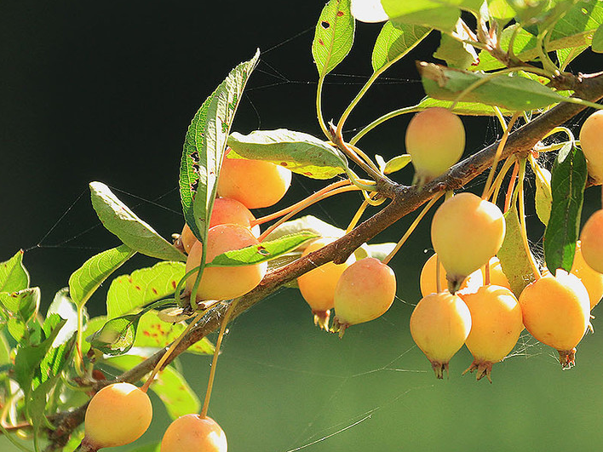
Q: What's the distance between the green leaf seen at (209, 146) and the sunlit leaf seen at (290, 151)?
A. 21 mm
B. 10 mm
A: A
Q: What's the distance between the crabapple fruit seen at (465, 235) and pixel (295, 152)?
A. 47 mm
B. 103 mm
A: A
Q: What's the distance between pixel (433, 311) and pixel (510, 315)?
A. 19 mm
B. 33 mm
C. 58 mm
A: A
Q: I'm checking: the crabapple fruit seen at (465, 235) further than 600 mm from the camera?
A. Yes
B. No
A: B
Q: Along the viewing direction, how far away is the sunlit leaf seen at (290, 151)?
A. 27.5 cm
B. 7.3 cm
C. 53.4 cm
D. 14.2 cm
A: A
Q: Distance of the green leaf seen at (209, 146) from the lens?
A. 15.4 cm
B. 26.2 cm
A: B
